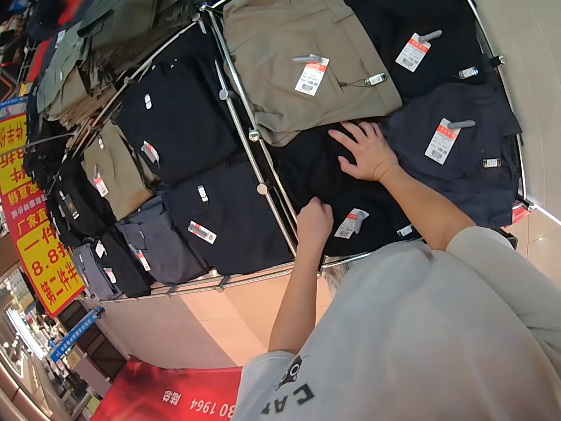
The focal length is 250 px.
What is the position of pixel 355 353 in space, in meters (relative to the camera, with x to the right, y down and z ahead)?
(0.070, 0.143, 0.207)

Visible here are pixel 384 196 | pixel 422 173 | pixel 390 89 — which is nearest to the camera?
pixel 390 89

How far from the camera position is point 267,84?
1.621 feet

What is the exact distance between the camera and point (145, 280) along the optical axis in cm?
93.2

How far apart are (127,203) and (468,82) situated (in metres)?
1.037

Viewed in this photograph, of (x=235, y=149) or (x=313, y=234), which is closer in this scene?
(x=313, y=234)

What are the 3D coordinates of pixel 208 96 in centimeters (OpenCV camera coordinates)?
(-17.6, -26.3, 51.3)

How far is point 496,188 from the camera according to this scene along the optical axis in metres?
0.387

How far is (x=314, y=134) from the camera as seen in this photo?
503 millimetres

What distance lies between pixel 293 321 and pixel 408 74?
1.767ft

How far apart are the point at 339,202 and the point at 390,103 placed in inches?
9.63

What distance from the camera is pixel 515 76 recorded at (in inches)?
10.72

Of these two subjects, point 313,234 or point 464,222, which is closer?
point 464,222

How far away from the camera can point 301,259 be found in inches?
18.12

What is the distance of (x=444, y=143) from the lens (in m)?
0.405

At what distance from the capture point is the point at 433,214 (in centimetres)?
32.9

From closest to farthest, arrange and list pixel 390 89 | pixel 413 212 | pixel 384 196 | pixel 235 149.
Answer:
1. pixel 413 212
2. pixel 390 89
3. pixel 384 196
4. pixel 235 149

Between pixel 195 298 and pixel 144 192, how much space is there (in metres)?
1.586

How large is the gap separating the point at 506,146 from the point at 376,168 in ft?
1.043

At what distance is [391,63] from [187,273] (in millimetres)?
898

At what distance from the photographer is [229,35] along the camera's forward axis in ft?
1.484

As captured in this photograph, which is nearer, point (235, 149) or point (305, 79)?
point (305, 79)

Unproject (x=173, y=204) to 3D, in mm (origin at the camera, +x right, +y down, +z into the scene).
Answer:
(-324, -20, 693)
